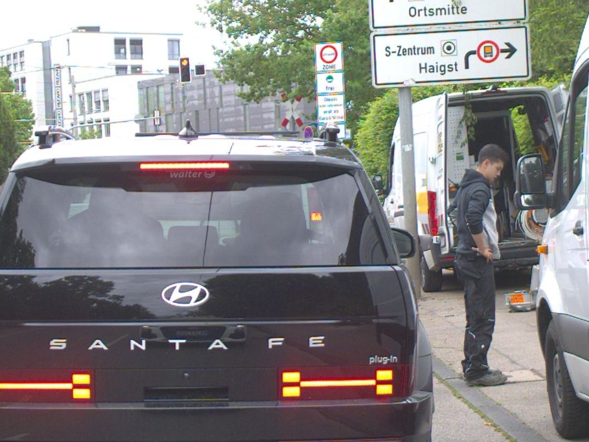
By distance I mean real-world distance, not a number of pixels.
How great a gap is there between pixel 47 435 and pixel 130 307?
53cm

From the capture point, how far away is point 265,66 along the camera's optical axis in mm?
65582

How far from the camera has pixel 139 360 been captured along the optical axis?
650 cm

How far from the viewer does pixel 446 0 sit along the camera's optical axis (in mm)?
24028

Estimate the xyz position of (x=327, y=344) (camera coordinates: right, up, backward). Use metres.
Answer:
(0.12, -0.43, -6.66)

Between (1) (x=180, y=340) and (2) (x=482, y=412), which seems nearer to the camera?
(1) (x=180, y=340)

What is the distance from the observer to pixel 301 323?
661cm

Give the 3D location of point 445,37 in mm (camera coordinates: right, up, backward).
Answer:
(1913, 2308, -24055)

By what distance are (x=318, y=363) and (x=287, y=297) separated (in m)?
0.25

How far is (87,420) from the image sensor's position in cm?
673

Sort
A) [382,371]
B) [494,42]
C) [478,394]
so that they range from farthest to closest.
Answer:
[494,42]
[478,394]
[382,371]

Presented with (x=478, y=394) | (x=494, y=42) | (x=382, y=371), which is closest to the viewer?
(x=382, y=371)

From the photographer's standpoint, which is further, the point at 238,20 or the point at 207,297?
the point at 238,20

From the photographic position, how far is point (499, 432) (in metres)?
11.8

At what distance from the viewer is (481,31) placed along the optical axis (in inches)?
944

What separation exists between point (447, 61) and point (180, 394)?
17761mm

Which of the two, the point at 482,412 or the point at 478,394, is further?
the point at 478,394

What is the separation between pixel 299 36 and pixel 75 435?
57210 mm

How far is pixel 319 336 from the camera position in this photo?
6.70m

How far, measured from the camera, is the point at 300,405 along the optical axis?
22.1ft

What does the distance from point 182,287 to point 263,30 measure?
57.3 metres

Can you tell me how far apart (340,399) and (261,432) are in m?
0.32

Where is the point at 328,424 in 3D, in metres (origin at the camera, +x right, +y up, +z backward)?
(0.12, -0.71, -6.65)
